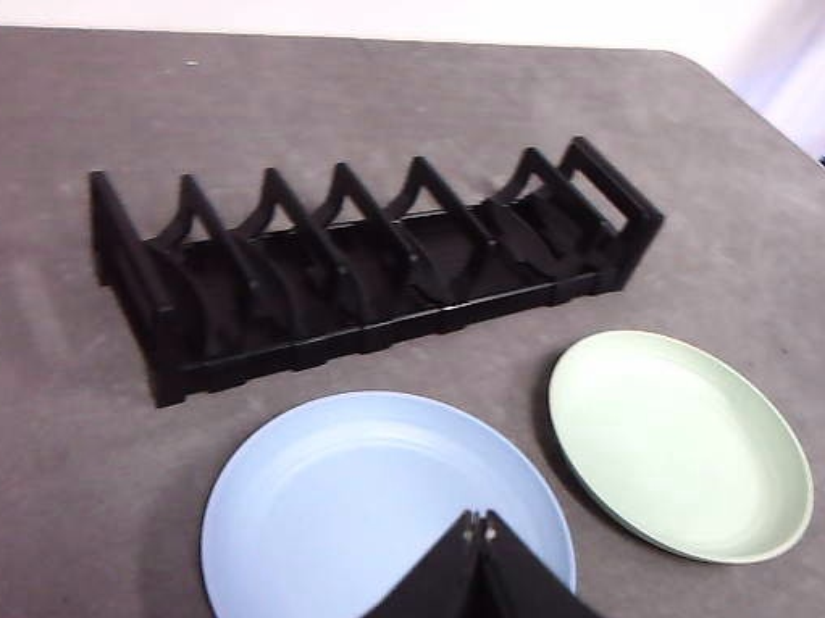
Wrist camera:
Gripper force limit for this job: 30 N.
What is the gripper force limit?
The gripper force limit is 30 N.
Exercise: find the lateral displacement from the fingertips to the plate rack at <373, 260>. Use centimetres.
7.6 cm left
Does the green plate at <680, 441> lie on the left-hand or right-hand side of the gripper?
Right
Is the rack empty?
Yes, nothing is standing in the rack.
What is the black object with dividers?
A plate rack
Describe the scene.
An empty black rack with several dividers sits on a dark grey-brown surface. In front of it are a light blue plate and a pale green plate, and the tips of a dark gripper show at the bottom edge.
